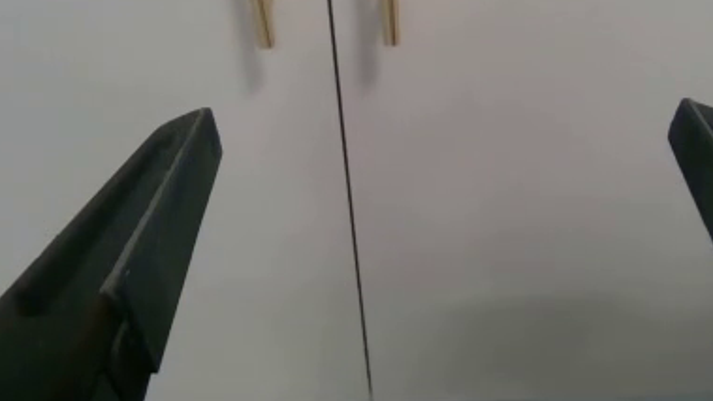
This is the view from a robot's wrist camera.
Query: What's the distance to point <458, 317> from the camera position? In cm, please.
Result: Roughly 62.5 cm from the viewpoint.
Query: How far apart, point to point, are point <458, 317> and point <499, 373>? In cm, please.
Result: Straight line: 11.7 cm.
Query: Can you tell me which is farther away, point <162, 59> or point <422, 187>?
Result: Probably point <422, 187>.
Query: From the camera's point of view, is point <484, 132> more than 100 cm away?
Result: Nope
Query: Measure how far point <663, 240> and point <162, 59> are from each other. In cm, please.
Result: My estimate is 45.2 cm.
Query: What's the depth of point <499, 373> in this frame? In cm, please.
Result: Approximately 69.1 cm.
